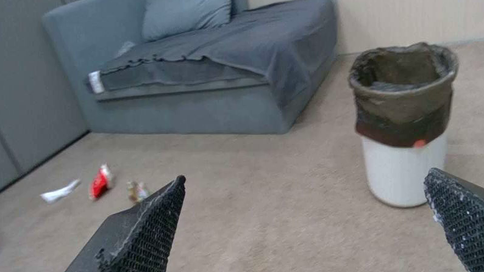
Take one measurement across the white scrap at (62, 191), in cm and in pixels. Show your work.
Real size ≈ 14.1 cm
Edge pixels: (43, 199), (78, 185)
Size in pixels = sqrt((78 - 43)^2 + (199 - 185)^2) = 38 px
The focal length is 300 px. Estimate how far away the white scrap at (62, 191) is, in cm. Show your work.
Depth = focal length * real size / size in pixels = 300 * 14.1 / 38 = 111.3 cm
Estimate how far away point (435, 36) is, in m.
1.480
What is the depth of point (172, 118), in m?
1.395
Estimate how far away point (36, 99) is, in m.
1.495
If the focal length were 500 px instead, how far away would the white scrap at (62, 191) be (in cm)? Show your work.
Depth = focal length * real size / size in pixels = 500 * 14.1 / 38 = 185.5 cm
